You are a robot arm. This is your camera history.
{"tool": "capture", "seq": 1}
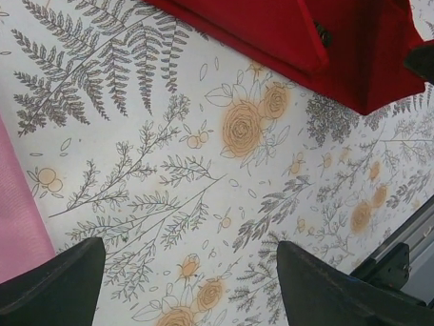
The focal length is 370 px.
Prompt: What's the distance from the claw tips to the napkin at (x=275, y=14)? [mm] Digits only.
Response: 199

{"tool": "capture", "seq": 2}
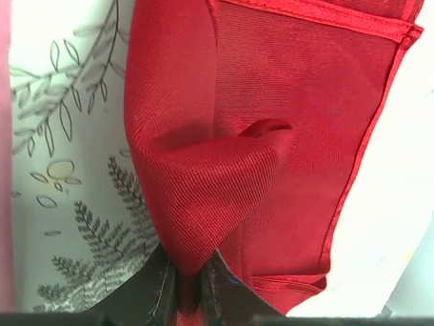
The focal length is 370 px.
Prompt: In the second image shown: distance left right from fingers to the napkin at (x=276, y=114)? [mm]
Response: right 38

